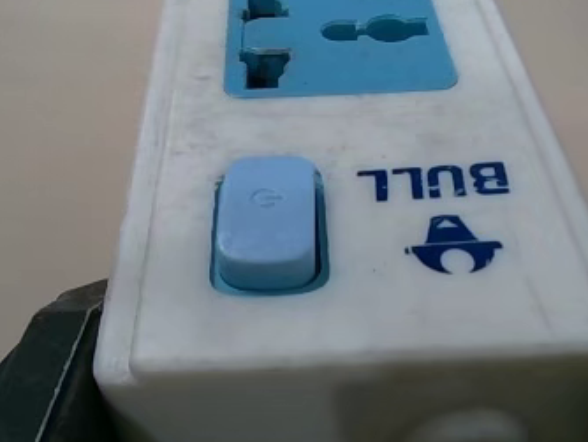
the surface at (273, 64) vs the surface at (287, 286) farther	surface at (273, 64)
real distance the strip @ (338, 125) to the surface at (287, 286) (mm)	26
measured depth of the surface at (134, 326) (mm)	68
distance the surface at (134, 326) to the surface at (509, 259) (mm)	39
sensor-to-strip @ (338, 125) distance (mm)	88
the surface at (317, 185) distance to camera (mm)	79
distance camera to the surface at (205, 131) (mm)	88
